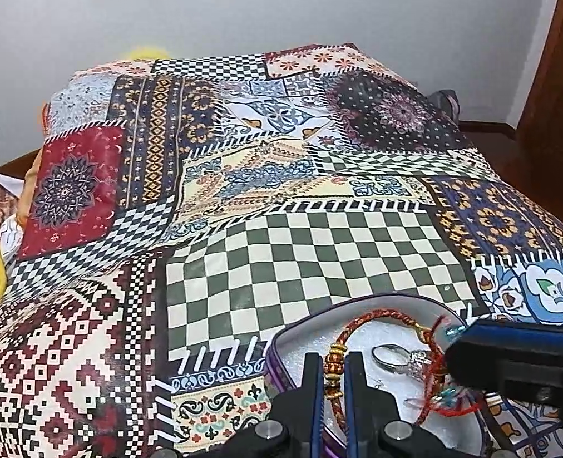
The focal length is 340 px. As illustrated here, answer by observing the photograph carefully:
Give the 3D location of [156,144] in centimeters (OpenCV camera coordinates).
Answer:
(-19.2, -13.1, 48.5)

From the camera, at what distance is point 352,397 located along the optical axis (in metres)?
0.086

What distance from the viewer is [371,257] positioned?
0.226m

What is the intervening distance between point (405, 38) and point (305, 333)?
1646 mm

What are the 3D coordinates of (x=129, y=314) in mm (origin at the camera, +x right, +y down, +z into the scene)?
(-100, 51, 201)

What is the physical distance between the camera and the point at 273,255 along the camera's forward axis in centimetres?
21.9

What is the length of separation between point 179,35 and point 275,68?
2.424 feet

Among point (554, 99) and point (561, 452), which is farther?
point (554, 99)

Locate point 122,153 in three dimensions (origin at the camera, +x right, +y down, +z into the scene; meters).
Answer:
(-0.237, -0.116, 0.461)

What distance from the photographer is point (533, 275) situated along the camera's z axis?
21.6 centimetres

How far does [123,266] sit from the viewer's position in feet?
0.740

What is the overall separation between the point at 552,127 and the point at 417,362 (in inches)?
81.44

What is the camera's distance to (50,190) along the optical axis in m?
0.429

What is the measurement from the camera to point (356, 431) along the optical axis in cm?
7.3

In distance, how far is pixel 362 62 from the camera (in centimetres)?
67.3

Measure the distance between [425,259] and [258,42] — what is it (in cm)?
132.2

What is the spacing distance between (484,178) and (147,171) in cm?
43.7

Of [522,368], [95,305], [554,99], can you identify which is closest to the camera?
[522,368]

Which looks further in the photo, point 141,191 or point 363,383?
point 141,191

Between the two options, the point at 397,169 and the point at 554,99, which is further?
the point at 554,99

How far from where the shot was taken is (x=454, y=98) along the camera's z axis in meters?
1.396

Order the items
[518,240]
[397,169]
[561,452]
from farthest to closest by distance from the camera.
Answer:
[397,169] → [518,240] → [561,452]

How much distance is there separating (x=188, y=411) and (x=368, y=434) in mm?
123
